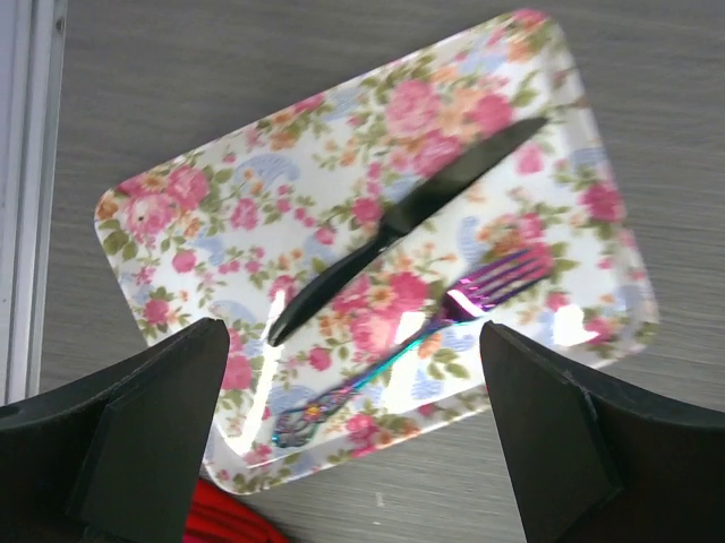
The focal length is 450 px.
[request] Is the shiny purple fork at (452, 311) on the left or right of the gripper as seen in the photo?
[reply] Right
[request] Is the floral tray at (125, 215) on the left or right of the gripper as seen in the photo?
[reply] Left
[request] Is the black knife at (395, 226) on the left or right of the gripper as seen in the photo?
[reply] Right
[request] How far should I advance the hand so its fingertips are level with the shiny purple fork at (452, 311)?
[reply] Around 79 mm
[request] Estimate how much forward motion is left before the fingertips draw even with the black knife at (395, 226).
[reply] Around 113 mm
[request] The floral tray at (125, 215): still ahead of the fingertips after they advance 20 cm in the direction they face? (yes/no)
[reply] No
